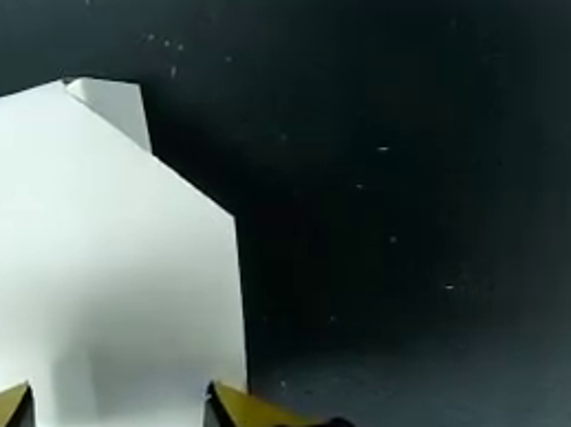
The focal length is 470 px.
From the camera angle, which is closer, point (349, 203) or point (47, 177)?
point (47, 177)

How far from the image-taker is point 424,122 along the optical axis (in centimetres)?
13.5

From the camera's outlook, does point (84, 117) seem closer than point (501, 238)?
Yes

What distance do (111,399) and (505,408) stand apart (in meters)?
0.141

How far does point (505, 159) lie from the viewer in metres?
0.135

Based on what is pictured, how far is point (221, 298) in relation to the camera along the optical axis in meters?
0.111

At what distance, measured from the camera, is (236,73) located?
0.136 metres

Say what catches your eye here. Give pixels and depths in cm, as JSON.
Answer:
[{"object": "box", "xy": [12, 271], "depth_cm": 10.9}]

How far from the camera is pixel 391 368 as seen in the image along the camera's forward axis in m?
0.151

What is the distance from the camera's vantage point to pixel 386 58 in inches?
5.20

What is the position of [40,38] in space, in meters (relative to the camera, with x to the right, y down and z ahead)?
(-0.080, -0.063, 0.136)

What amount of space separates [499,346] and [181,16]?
0.151 meters

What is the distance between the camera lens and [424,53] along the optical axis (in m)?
0.131

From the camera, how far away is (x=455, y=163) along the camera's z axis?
0.137 metres

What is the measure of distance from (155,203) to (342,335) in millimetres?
78

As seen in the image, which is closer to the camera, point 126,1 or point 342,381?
point 126,1

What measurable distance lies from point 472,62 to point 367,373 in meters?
0.104

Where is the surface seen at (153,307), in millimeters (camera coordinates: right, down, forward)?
(-32, 23, 109)
